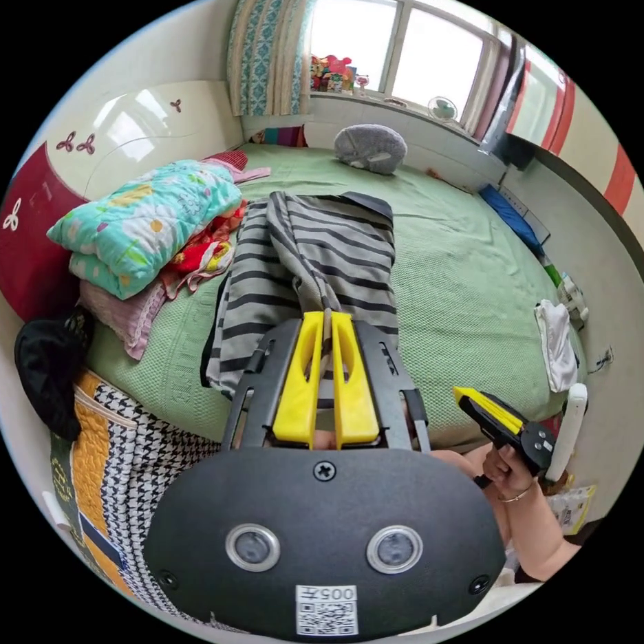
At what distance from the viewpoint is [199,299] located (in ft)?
1.18

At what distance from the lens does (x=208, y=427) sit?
0.27 m

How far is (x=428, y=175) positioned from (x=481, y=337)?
4.354 feet

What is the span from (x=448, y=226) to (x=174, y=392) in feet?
3.23

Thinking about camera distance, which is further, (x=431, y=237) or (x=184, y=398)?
(x=431, y=237)

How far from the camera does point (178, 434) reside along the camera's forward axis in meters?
0.33

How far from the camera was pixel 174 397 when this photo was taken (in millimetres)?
266

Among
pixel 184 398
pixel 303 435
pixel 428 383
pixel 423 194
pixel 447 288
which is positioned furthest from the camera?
pixel 423 194

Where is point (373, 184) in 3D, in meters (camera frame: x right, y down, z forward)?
(0.236, -0.634, 0.743)

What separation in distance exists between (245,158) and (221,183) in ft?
1.88

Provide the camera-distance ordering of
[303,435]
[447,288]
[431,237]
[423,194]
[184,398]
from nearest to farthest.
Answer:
[303,435] → [184,398] → [447,288] → [431,237] → [423,194]

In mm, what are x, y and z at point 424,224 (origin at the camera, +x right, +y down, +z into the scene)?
(369, -353, 587)

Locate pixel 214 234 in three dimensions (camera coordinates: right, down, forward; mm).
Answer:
(-286, -230, 437)

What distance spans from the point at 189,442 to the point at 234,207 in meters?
0.62

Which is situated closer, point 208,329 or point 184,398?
point 184,398

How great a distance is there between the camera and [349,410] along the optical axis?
6.9 centimetres

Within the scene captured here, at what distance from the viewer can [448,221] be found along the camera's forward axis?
64.5 centimetres

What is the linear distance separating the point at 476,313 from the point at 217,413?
0.61 m

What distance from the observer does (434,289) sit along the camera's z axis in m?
0.43

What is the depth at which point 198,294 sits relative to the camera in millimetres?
364

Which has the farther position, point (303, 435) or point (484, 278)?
point (484, 278)

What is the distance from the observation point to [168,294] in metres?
0.34

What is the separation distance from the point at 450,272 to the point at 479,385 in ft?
1.03
